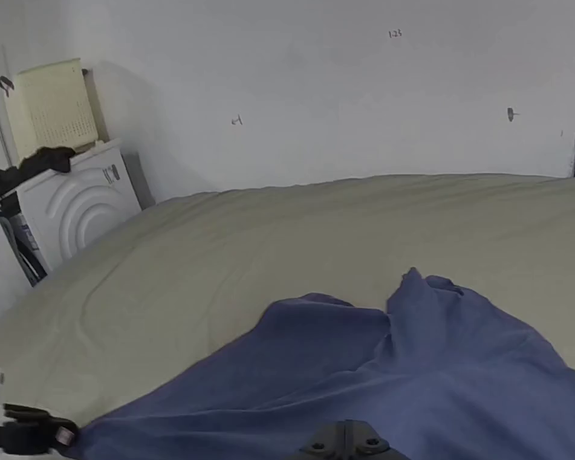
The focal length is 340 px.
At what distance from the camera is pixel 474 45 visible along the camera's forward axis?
2.795ft

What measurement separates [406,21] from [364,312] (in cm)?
93.0

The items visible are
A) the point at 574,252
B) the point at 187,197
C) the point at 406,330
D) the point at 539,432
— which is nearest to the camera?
the point at 539,432

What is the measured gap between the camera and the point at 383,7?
0.922m

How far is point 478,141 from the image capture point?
96.7 centimetres

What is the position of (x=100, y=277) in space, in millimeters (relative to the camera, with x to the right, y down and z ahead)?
(-529, 116, 880)

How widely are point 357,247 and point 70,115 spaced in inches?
61.17

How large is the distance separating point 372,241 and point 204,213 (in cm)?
66.6

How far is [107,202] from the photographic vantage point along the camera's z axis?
142.2cm

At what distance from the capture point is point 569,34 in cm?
69.0

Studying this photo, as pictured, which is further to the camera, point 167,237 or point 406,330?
point 167,237

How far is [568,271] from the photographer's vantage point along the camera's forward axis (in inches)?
16.33

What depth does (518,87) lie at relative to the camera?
2.760ft

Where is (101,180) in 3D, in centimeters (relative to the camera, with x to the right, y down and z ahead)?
(-82.2, -23.8, 139.5)

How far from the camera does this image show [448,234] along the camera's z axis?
61.9 centimetres

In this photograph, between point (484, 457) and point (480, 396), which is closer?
point (484, 457)

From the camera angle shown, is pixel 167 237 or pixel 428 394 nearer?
pixel 428 394

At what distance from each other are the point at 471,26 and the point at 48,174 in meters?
1.549

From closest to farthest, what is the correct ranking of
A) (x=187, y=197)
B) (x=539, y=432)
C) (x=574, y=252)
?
1. (x=539, y=432)
2. (x=574, y=252)
3. (x=187, y=197)

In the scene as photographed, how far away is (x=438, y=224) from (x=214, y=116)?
1026 millimetres

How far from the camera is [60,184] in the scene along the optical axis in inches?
47.48

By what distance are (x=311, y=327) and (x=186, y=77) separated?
1253mm

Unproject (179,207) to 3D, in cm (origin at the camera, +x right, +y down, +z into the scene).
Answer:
(-42.0, -9.5, 130.3)
